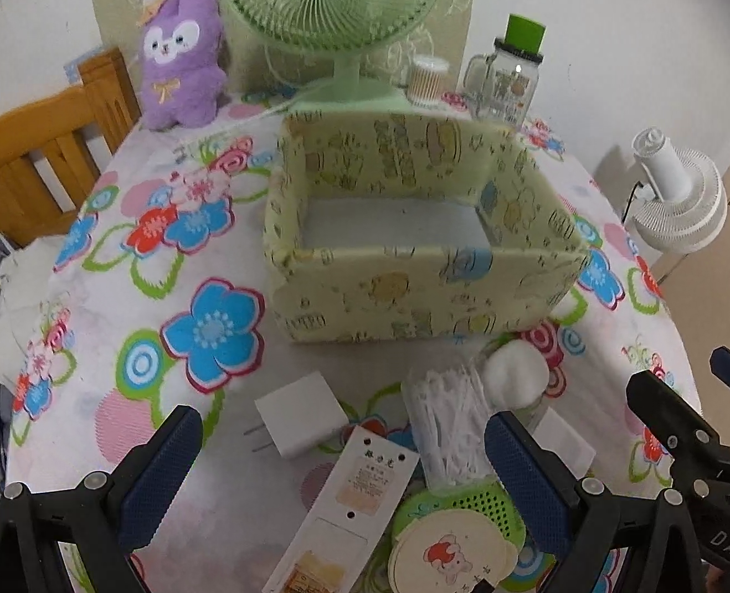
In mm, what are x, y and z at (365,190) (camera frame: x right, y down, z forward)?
(2, -98, 305)

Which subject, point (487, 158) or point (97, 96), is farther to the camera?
point (97, 96)

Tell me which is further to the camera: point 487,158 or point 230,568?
point 487,158

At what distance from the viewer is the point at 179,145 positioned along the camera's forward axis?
379 mm

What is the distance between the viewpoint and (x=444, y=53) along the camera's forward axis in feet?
1.517

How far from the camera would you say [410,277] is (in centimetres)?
17.2

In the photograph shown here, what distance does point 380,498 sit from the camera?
173mm

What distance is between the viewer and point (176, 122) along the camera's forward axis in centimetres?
40.6

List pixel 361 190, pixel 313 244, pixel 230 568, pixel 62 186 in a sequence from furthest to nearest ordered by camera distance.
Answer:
pixel 62 186 → pixel 361 190 → pixel 313 244 → pixel 230 568

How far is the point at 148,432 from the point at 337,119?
27.9cm

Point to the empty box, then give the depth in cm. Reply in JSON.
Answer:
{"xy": [421, 290], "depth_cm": 18.5}

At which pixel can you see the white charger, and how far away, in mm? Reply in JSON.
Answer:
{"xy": [302, 414], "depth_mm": 192}

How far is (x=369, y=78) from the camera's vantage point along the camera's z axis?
0.464m

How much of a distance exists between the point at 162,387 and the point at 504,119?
53.5 cm

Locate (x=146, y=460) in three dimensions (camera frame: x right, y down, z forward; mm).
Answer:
(-56, 43, 68)

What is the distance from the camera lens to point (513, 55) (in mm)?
346

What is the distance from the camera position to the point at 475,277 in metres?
0.180

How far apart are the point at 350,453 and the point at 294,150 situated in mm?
217

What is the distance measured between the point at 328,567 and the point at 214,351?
0.170 m
